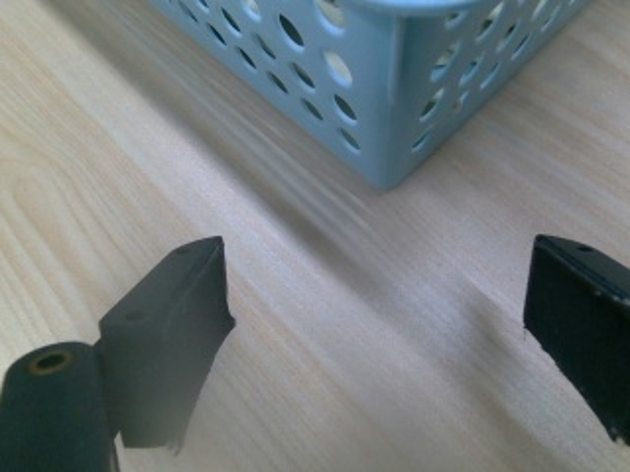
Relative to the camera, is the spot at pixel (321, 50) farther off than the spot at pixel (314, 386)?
No.
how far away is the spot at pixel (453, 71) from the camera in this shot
Approximately 10.2 cm.
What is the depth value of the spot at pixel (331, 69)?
Approximately 10.1 cm.
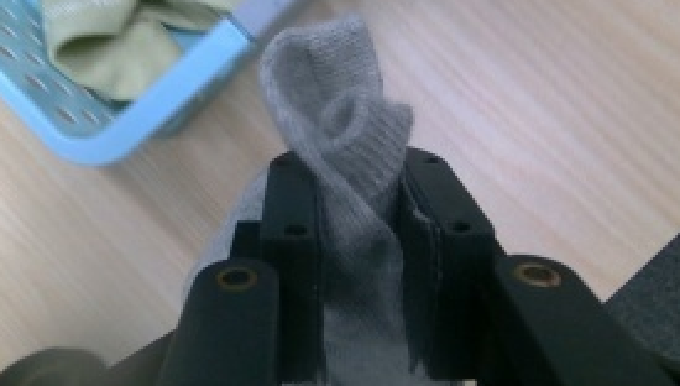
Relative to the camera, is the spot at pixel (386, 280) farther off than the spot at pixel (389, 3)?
No.
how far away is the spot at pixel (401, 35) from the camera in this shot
Approximately 23.9 cm.
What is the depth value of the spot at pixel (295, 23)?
Approximately 23.8 cm.
